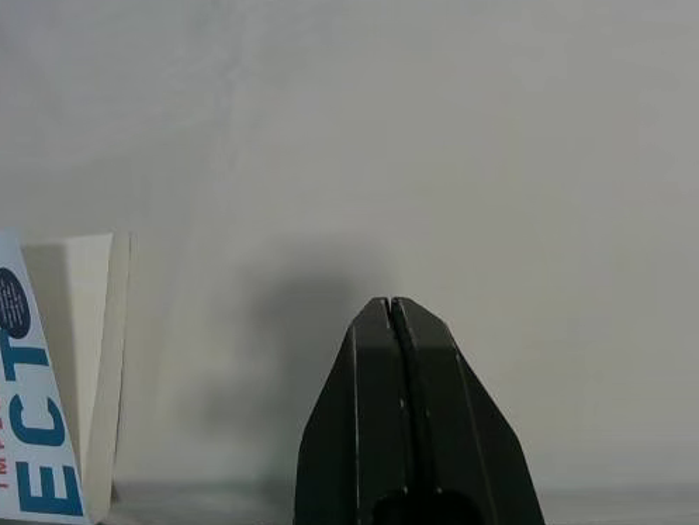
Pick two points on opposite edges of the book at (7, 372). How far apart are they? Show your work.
Physical size ≈ 14.2 cm
Endpoints: (4, 516), (11, 232)
Size in the image = √((11 - 4)² + (516 - 232)²) = 284 px
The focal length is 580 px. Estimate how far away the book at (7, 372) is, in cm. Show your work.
Depth = focal length × physical size / size in the image = 580 × 14.2 / 284 = 29.0 cm
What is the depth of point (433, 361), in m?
0.081
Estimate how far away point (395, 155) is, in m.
0.290
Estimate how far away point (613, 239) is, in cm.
25.5
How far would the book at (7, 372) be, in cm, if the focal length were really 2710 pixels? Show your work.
Depth = focal length × physical size / size in the image = 2710 × 14.2 / 284 = 135.5 cm
